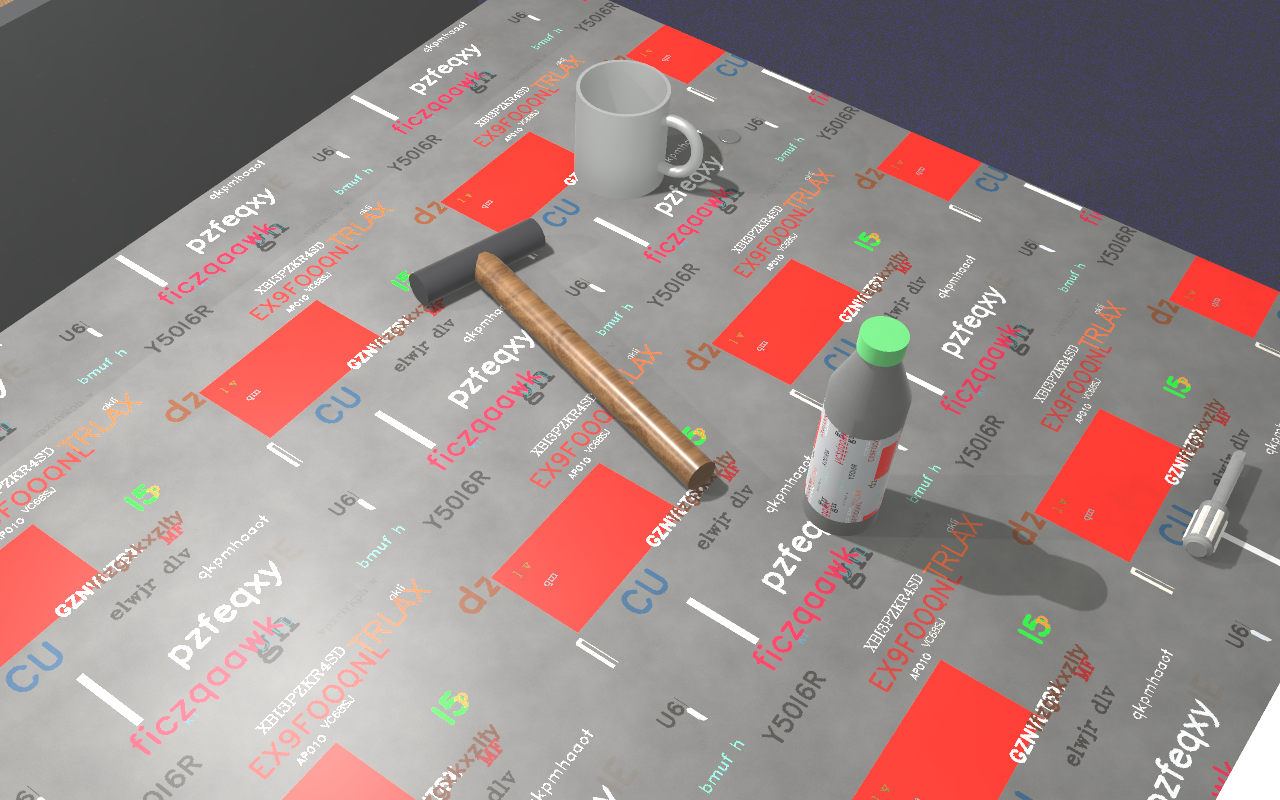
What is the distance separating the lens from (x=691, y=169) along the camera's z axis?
114.2cm

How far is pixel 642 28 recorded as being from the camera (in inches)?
52.47

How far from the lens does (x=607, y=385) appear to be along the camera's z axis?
0.991 metres

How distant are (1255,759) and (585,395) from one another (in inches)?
23.02

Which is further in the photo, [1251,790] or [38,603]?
[38,603]

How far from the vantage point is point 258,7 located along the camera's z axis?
1215 millimetres

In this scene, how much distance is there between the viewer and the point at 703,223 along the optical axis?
1.149 m

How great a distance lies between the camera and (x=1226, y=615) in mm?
917

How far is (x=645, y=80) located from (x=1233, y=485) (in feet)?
1.818

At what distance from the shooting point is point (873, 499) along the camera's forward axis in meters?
0.920

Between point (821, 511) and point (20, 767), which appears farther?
point (821, 511)

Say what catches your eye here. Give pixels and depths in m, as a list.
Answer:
- hammer (561, 341): 1.018 m
- bottle (859, 431): 0.863 m

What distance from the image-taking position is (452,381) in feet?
3.338

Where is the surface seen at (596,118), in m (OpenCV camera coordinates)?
(-0.035, -0.224, 1.110)

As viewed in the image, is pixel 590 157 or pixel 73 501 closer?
pixel 73 501

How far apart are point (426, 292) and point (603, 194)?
7.65 inches

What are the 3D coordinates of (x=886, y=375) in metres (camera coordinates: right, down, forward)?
(0.149, -0.015, 0.842)

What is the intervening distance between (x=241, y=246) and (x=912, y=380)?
53.2 centimetres
